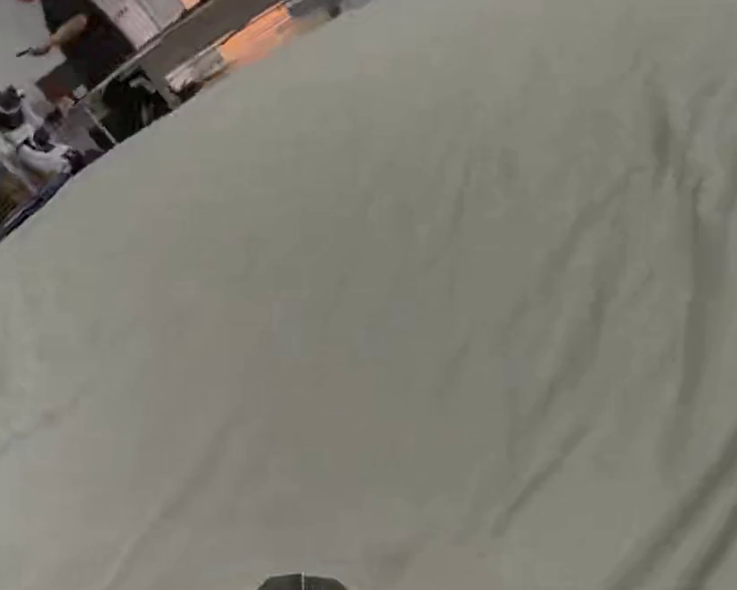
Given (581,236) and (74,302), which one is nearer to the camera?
(581,236)

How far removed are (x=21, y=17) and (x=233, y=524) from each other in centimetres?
697.9

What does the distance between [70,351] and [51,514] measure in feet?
0.582

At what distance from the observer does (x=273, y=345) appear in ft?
0.858

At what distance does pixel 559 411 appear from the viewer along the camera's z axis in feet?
0.536

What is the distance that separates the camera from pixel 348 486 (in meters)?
0.181

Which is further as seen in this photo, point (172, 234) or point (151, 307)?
point (172, 234)

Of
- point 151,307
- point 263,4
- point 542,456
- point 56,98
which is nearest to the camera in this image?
point 542,456

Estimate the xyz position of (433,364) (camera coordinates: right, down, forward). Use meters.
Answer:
(0.027, 0.028, 0.204)

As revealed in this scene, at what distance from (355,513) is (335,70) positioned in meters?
0.552

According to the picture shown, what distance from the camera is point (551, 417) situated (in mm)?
164

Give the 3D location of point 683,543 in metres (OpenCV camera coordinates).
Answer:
(0.091, 0.065, 0.115)

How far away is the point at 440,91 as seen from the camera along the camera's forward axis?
392 millimetres

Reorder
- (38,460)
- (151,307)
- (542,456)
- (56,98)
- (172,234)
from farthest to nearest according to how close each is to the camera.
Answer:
1. (56,98)
2. (172,234)
3. (151,307)
4. (38,460)
5. (542,456)

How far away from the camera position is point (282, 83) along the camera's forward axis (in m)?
0.689

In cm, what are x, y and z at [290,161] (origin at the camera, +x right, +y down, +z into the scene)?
(-6.6, -11.7, 43.1)

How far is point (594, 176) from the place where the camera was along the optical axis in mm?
236

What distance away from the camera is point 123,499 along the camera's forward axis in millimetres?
229

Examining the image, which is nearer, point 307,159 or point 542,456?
point 542,456

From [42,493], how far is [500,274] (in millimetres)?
307

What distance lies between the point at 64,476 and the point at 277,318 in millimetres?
174

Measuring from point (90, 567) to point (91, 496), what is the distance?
0.048m

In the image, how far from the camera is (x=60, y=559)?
21.7cm
